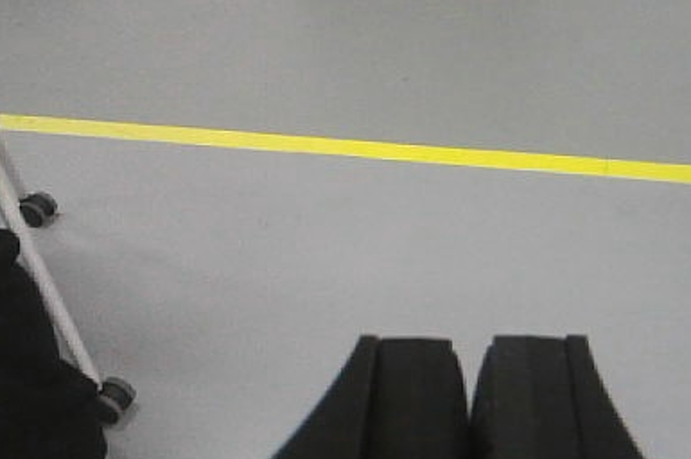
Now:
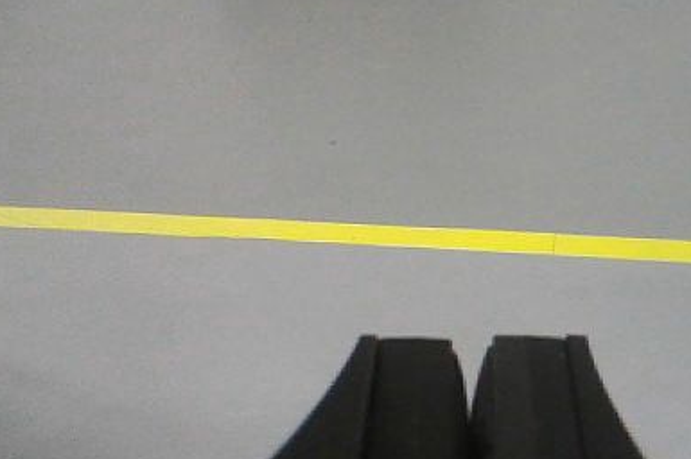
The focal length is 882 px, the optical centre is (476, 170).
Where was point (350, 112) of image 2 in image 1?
[421, 53]
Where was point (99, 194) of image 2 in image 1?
[199, 115]
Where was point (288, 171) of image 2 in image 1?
[365, 101]
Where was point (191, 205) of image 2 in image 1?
[280, 126]
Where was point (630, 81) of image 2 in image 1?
[680, 33]
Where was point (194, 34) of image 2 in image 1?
out of view
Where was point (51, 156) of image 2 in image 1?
[155, 83]
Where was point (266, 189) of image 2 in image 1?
[346, 115]
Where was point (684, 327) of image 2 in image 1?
out of view
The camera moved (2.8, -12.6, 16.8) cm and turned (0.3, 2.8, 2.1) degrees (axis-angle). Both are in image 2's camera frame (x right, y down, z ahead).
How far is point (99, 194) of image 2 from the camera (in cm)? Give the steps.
Match in image 1: (199, 115)
Lens distortion: small
Without the rotation = (199, 115) rotated by (-0.3, -2.8, -2.1) degrees = (149, 130)
Shift in y = 130 − 194 = -64 px
Pixels from centre = 130 − 170 = -40 px
Depth = (focal length × move down − pixels from centre × move ahead) / shift = (882 × (-12.6) − (-40) × 16.8) / (-64) = (-11113.2 − (-672)) / (-64) = -10441.2 / (-64) = 163.1 cm
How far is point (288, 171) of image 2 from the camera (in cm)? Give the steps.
Match in image 1: (365, 101)
Lens distortion: small
Without the rotation = (365, 101) rotated by (-0.3, -2.8, -2.1) degrees = (319, 110)
Shift in y = 110 − 171 = -61 px
Pixels from centre = 110 − 170 = -60 px
Depth = (focal length × move down − pixels from centre × move ahead) / shift = (882 × (-12.6) − (-60) × 16.8) / (-61) = (-11113.2 − (-1008)) / (-61) = -10105.2 / (-61) = 165.7 cm
